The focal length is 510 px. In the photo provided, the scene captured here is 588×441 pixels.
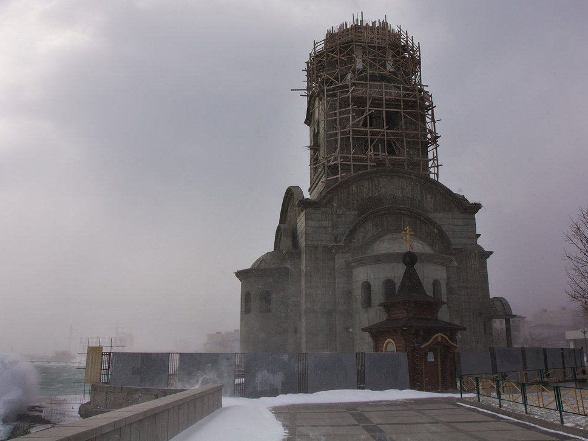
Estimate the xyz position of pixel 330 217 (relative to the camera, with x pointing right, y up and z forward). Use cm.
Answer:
(216, 18, 2978)

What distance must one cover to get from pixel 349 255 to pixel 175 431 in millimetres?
19911

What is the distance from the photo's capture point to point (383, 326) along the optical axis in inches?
836

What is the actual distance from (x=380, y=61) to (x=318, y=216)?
16.7m

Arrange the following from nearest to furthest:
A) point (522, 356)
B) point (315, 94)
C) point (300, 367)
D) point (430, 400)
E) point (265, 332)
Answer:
1. point (430, 400)
2. point (300, 367)
3. point (522, 356)
4. point (265, 332)
5. point (315, 94)

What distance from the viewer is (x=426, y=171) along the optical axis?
3657cm

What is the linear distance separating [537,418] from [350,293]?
16451 mm

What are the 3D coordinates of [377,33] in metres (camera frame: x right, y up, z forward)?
(6.83, 15.22, 41.03)

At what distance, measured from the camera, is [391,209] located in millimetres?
29709

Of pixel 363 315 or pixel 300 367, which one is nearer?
pixel 300 367

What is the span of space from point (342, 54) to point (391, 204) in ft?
50.4

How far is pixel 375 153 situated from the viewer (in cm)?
3527

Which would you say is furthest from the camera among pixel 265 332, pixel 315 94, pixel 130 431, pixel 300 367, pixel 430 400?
pixel 315 94

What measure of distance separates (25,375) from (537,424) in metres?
53.6

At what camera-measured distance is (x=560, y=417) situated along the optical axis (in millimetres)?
11403

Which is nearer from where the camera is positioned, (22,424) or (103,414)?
(103,414)

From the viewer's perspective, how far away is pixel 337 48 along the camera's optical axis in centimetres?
3985

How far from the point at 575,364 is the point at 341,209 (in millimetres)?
15904

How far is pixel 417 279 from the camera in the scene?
22540 mm

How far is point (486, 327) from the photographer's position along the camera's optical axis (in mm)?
29448

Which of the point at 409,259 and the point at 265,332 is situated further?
the point at 265,332

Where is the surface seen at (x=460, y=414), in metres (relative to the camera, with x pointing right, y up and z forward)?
(4.42, -5.14, 13.36)

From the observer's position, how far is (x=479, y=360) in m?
23.7
